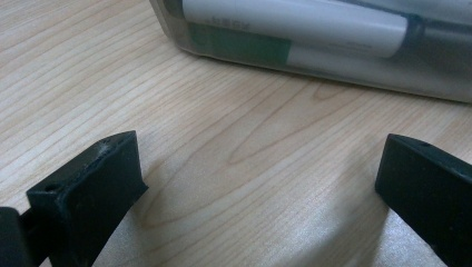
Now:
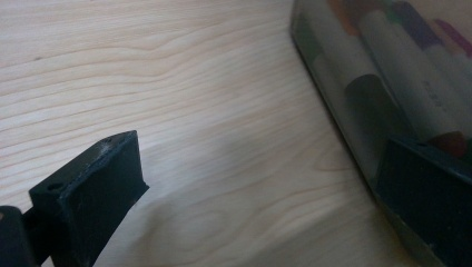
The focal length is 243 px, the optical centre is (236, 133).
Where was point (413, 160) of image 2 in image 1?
on the gripper
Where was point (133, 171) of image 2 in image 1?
on the gripper
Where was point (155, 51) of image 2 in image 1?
out of view
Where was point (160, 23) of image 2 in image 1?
out of view
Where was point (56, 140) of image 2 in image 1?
out of view
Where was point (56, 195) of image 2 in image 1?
on the gripper
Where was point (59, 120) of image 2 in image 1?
out of view
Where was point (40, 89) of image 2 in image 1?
out of view
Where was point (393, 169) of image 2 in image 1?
on the gripper
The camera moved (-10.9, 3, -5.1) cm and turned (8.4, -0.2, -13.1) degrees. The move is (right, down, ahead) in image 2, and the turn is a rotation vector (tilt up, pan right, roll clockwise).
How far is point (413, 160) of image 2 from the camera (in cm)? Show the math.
Same point in image 1: it moves with the camera, so can't triangulate
Depth by eye ≈ 7.3 cm
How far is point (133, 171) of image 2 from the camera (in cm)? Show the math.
Same point in image 1: it moves with the camera, so can't triangulate
Depth by eye ≈ 8.4 cm
